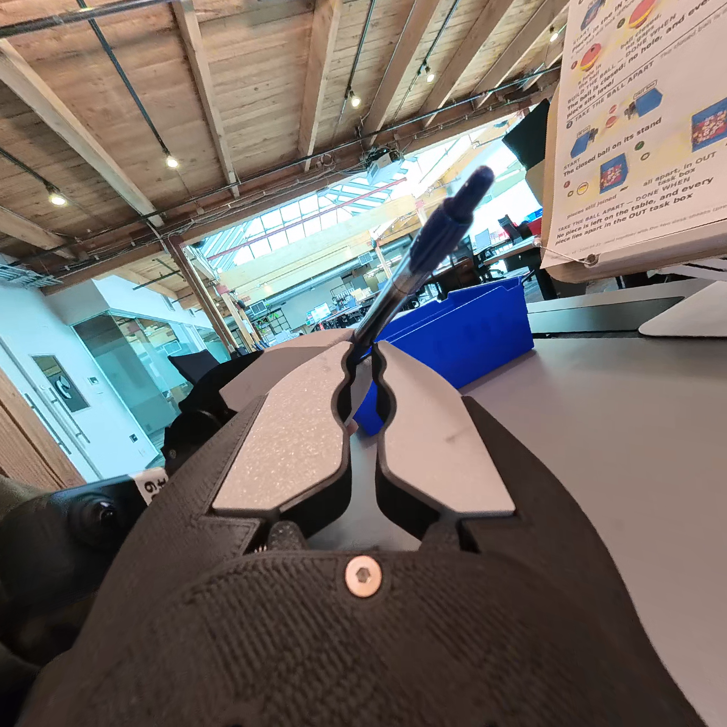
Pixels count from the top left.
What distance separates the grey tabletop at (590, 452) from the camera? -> Roughly 21.6 centimeters.
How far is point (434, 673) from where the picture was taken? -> Roughly 4.1 centimeters.
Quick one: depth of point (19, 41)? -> Roughly 209.7 centimeters.
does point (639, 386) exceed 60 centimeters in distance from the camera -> No.
